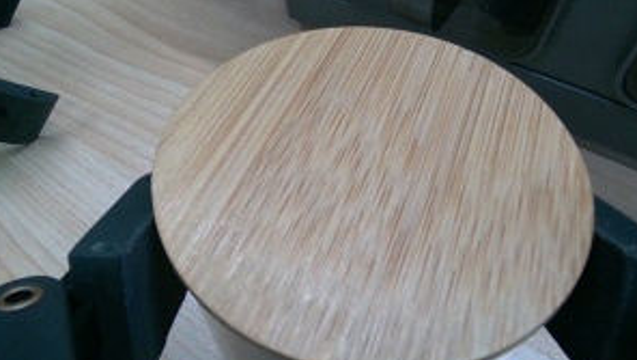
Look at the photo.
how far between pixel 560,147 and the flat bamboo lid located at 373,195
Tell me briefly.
Roughly 1.1 in in a straight line.
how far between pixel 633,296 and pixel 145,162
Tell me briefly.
Roughly 6.1 in in a straight line.
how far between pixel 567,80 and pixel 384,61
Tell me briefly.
Roughly 4.3 in in a straight line.
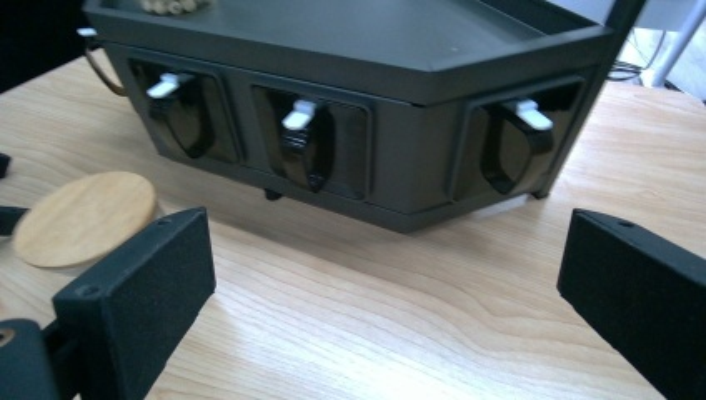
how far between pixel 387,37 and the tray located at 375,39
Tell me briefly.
Roughly 0.3 in in a straight line.
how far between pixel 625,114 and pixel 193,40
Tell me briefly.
Roughly 16.6 in in a straight line.
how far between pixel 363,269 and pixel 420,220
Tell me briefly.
Roughly 2.0 in in a straight line.
